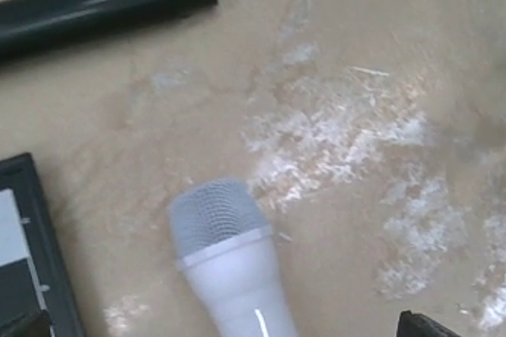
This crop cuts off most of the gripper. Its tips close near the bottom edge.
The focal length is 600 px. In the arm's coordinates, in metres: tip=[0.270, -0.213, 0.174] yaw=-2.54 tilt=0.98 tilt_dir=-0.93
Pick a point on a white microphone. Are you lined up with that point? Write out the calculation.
White microphone: pixel (220, 227)
Spot straight below the gripper: (250, 316)
Error right in the picture: about -0.012 m
Error up in the picture: about 0.039 m
Picture right, in the arm's axes = (cos(yaw), sin(yaw)) = (cos(-2.54), sin(-2.54)) = (-0.824, -0.566)
Picture up, in the arm's axes = (-sin(yaw), cos(yaw)) = (0.566, -0.824)
Move = error right * picture right + error up * picture up = -0.012 * (-0.824, -0.566) + 0.039 * (0.566, -0.824) = (0.032, -0.025) m
New position = tip + move = (0.270, -0.213) + (0.032, -0.025) = (0.302, -0.238) m
Distance to move = sqrt(0.032^2 + (-0.025)^2) = 0.041 m
Lined up (within 0.02 m)? 0.041 >= 0.02, so no
